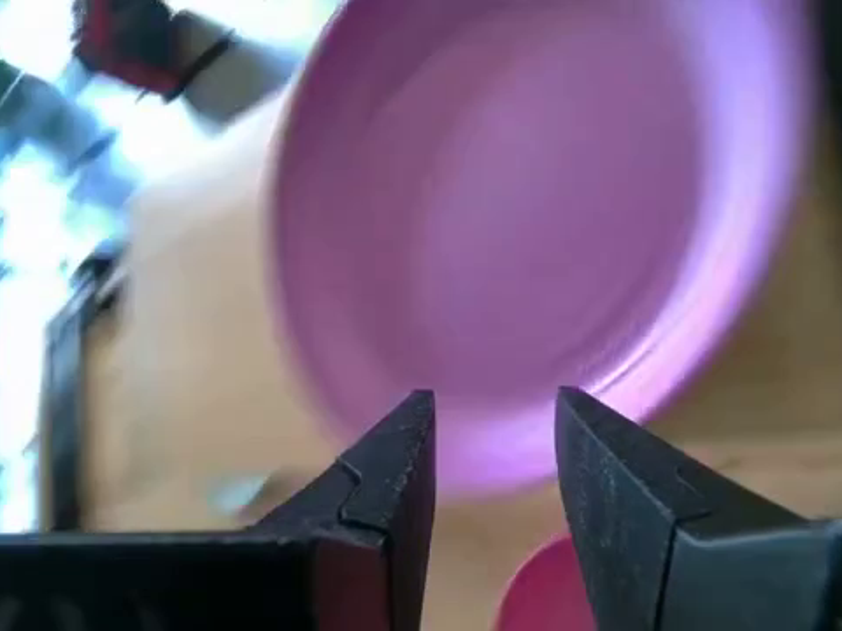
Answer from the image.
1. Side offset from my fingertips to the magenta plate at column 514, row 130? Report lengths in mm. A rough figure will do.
14 mm to the right
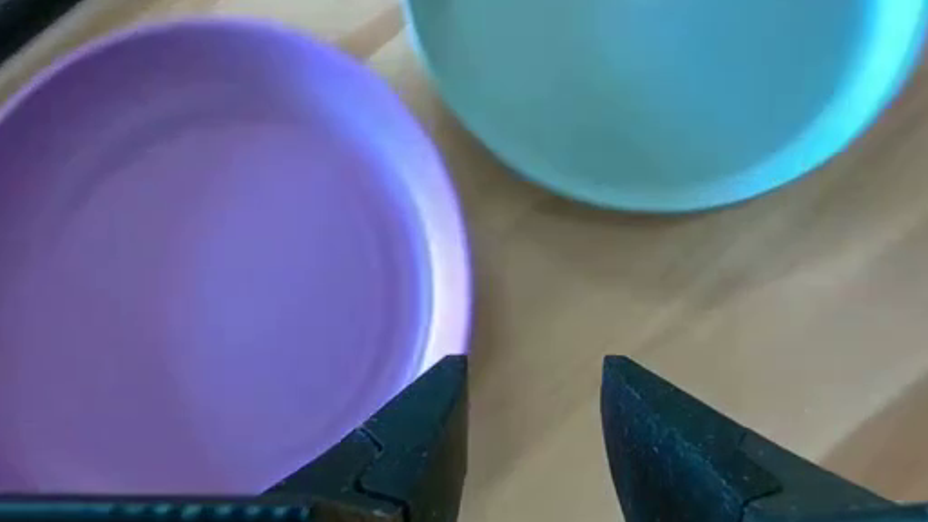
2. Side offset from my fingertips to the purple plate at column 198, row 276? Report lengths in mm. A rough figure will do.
124 mm to the left
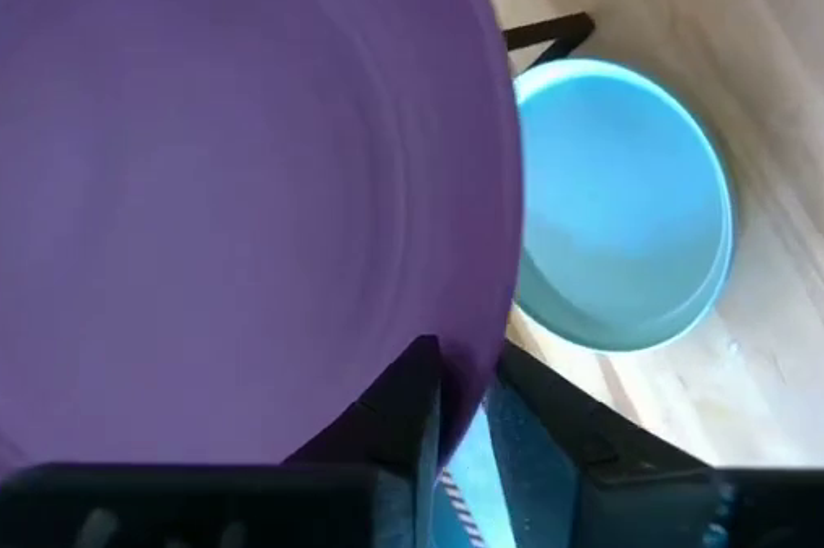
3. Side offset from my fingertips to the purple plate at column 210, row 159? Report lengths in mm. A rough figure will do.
63 mm to the left
